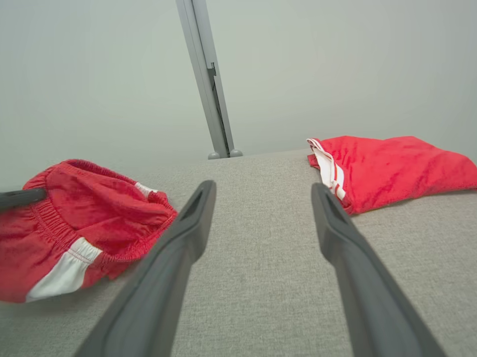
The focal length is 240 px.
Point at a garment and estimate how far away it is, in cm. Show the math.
Position in the image: (379, 172)
Edges: (321, 177), (475, 166)
Apparent size = sqrt((475 - 321)^2 + (177 - 166)^2) = 154 px
Physical size: about 20.5 cm
Depth = focal length * physical size / apparent size = 240 * 20.5 / 154 = 31.9 cm
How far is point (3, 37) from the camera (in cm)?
58.2
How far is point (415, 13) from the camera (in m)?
0.560
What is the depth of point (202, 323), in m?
0.200
